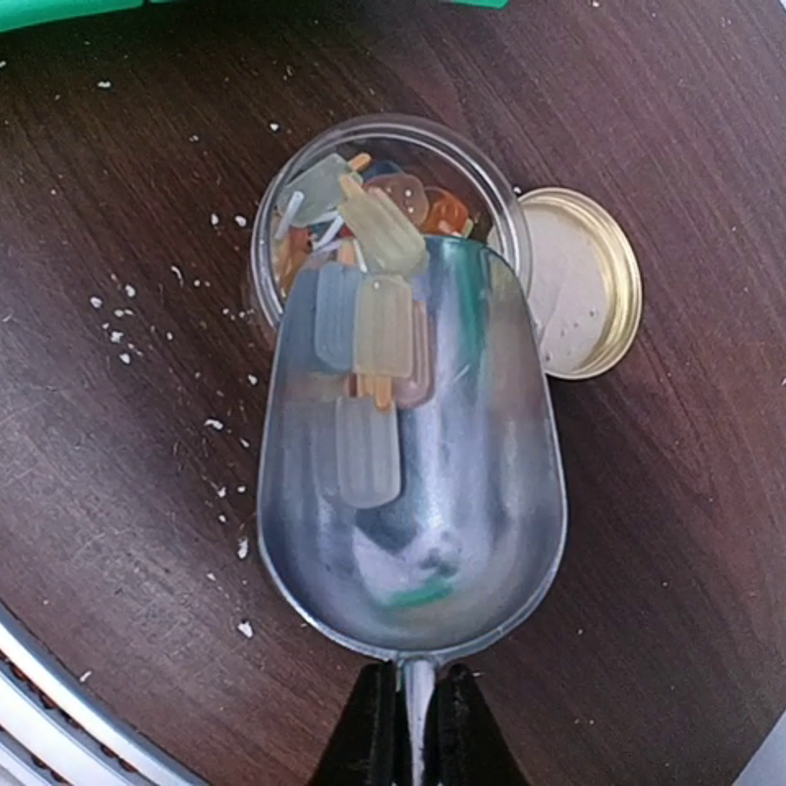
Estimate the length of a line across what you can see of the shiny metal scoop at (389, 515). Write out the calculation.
Actual size: about 5.8 cm
Edge pixels: (259, 535), (563, 489)
Apparent size = sqrt((563 - 259)^2 + (535 - 489)^2) = 307 px
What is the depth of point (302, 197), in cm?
14.5
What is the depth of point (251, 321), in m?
0.196
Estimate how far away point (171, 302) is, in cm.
18.6
